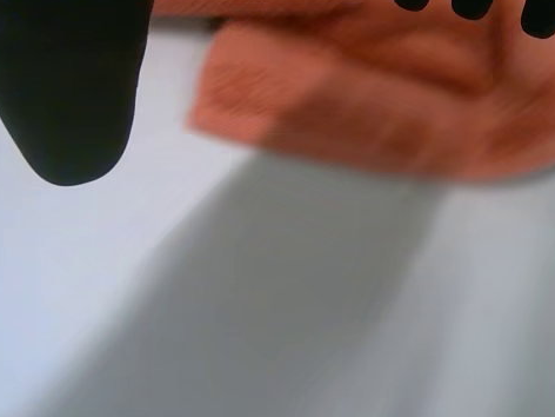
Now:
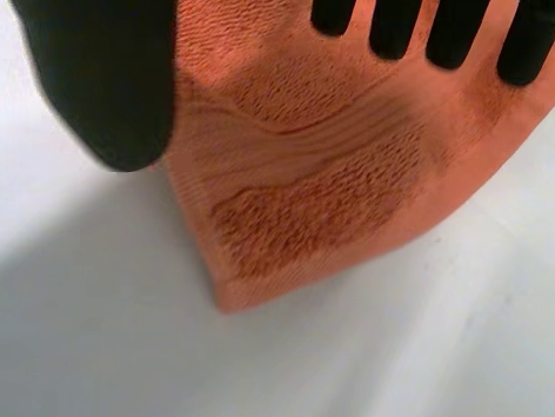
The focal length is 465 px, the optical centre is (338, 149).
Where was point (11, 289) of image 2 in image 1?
out of view
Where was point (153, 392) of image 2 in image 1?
out of view
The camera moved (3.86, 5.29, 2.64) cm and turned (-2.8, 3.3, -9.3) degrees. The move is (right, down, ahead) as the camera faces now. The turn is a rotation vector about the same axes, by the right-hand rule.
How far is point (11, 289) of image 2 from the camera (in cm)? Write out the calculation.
Match in image 1: out of view, so can't triangulate
Depth by eye ≈ 13.3 cm
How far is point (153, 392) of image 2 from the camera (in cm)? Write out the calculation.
Match in image 1: out of view, so can't triangulate
Depth by eye ≈ 13.2 cm
